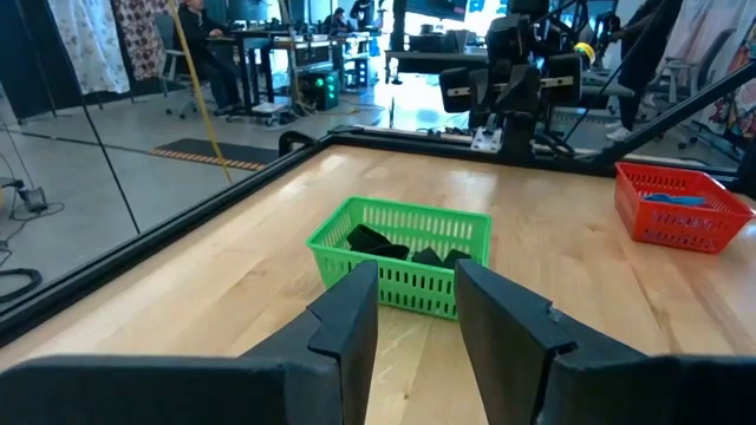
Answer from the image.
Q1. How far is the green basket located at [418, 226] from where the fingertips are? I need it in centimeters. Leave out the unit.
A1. 29.0

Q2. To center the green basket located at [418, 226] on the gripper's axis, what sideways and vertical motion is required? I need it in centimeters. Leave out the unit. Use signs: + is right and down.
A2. 2.8, 9.0

